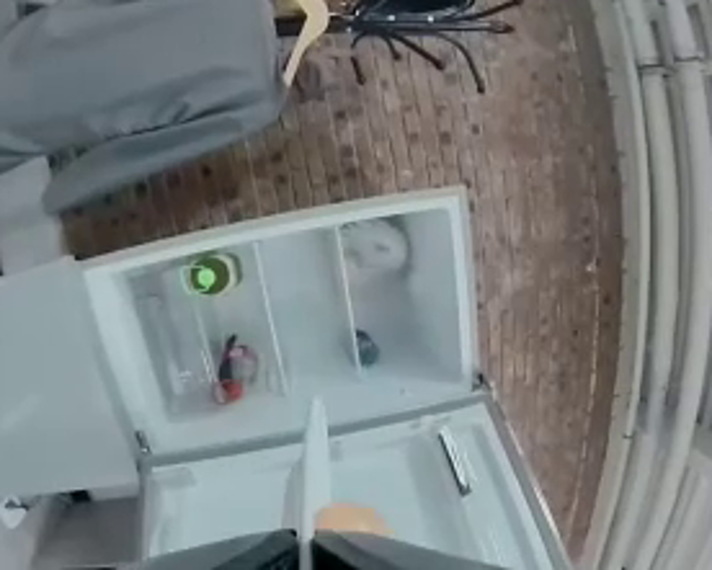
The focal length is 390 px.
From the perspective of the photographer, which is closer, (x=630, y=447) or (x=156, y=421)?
(x=156, y=421)

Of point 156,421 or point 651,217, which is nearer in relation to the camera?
point 156,421

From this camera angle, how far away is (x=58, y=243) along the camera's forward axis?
1.099 metres

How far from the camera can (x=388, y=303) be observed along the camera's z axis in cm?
126.7

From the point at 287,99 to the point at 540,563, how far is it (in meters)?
1.082

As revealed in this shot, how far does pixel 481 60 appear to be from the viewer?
1377mm

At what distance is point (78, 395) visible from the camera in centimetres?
64.2

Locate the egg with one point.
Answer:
(352, 517)

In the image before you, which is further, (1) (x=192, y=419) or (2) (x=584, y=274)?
(2) (x=584, y=274)

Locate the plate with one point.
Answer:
(308, 455)

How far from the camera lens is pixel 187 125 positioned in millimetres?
779

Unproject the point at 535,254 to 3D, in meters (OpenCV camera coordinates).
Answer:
(0.708, -0.133, 1.512)

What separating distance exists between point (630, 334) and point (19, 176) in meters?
2.489

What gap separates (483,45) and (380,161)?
624 millimetres

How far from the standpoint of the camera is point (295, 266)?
121.3 cm

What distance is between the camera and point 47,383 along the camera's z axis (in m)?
0.622

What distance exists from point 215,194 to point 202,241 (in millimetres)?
584

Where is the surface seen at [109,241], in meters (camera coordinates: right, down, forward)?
(-0.828, -0.171, 1.178)

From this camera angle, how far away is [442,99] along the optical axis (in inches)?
53.79
